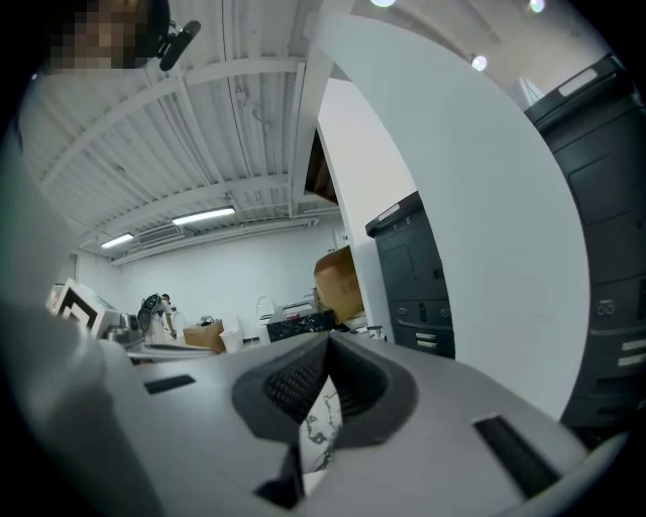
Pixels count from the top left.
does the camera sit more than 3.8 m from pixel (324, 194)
No
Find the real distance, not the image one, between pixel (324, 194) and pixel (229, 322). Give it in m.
3.492 m
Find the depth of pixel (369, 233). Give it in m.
0.830 m
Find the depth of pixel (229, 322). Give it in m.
2.961 m
